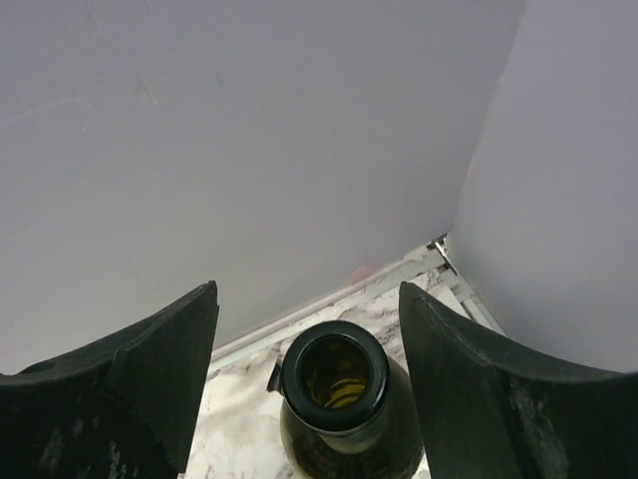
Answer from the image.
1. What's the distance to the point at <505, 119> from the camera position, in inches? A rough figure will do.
~12 in.
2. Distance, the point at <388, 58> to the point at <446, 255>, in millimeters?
~286 mm.
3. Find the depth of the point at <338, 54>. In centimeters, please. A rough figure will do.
~21 cm.
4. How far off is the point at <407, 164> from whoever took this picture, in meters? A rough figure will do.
~0.32 m.
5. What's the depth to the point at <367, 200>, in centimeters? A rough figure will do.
~33 cm.
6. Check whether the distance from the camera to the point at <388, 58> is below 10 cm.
Nope.
